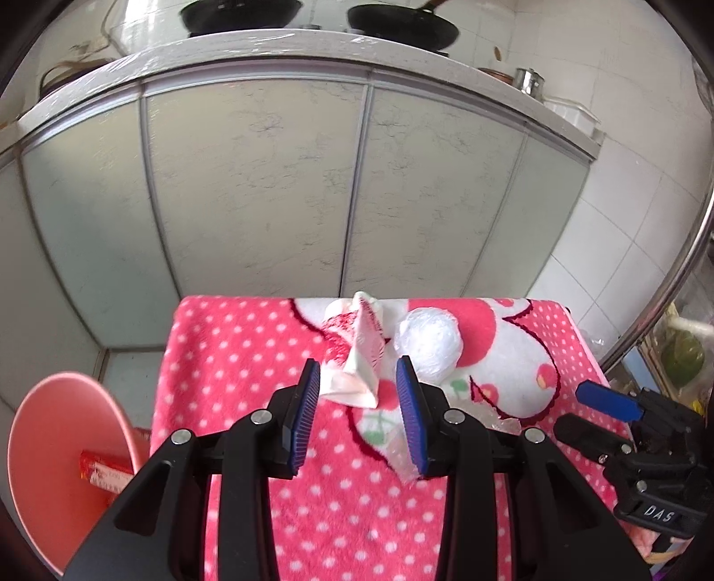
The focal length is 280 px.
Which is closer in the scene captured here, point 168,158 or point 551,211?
point 168,158

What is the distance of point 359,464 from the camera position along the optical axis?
0.168 metres

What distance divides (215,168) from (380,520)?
525 mm

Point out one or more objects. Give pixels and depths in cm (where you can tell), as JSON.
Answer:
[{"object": "crumpled paper wrapper", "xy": [364, 352], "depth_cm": 19.1}, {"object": "white plastic ball", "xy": [428, 346], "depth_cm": 19.7}, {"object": "pink dotted blanket", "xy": [250, 357], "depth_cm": 21.0}, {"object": "red packet", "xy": [104, 473]}, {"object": "pink bin", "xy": [48, 447]}]

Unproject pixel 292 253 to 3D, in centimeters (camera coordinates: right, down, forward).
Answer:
(-13.6, -8.7, 56.9)

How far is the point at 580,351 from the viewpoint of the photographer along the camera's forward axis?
0.273 metres

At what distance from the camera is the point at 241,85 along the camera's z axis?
31.3 centimetres

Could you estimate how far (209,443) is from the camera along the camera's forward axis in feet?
0.222

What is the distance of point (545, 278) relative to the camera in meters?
0.845

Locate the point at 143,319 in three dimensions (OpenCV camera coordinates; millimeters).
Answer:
(-565, 65, 562)

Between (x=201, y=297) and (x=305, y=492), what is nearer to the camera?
(x=305, y=492)

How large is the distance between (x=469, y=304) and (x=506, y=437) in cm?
23.1

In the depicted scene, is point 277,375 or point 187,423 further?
point 277,375

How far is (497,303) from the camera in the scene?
29.2 centimetres

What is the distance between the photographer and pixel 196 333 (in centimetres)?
20.8

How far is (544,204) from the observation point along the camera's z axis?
25.26 inches

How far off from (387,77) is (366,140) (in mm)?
128

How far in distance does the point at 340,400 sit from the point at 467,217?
57.4 cm
